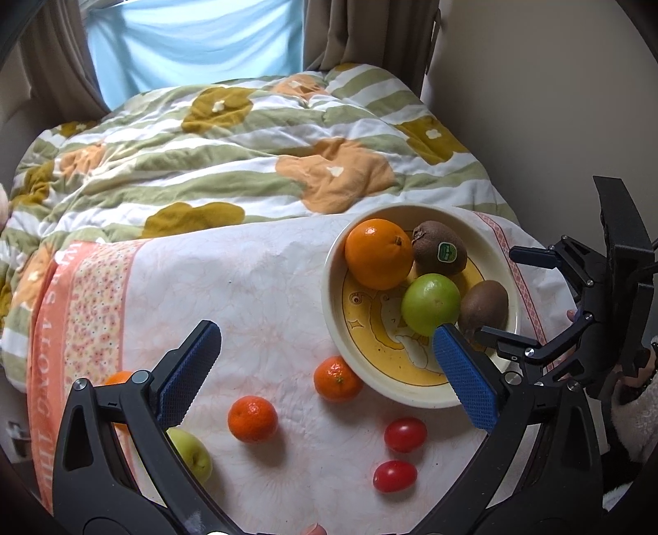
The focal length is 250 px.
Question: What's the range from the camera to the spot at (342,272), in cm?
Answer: 22.6 cm

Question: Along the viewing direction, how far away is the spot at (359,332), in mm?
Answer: 210 mm

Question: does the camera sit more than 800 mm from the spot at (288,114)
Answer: no

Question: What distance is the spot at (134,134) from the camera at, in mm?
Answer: 595 mm

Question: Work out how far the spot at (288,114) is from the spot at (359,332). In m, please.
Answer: 0.632 m

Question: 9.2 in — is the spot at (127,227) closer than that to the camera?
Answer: no

